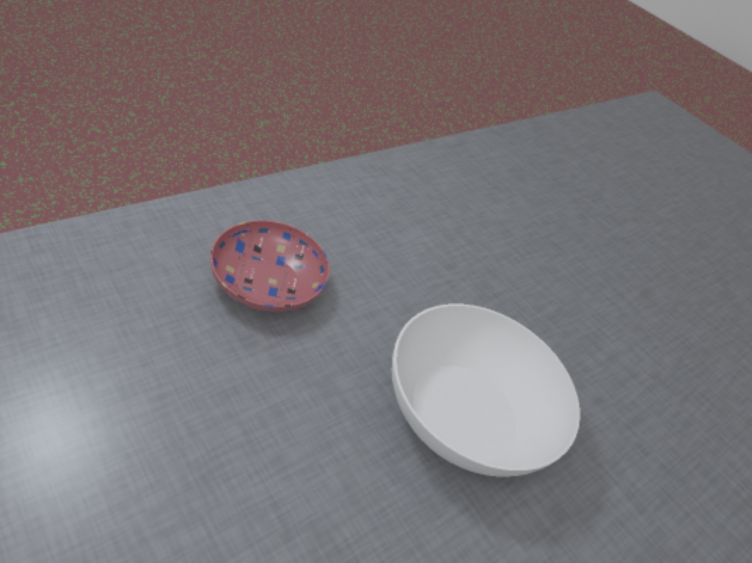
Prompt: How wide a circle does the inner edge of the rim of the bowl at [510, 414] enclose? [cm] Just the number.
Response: 20.8

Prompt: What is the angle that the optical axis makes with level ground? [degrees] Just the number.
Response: 44

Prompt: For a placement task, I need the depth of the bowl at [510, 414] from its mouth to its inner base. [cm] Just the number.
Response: 6.7

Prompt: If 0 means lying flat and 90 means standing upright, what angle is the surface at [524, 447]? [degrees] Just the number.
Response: 46

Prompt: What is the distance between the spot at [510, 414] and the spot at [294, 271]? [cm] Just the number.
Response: 32.4

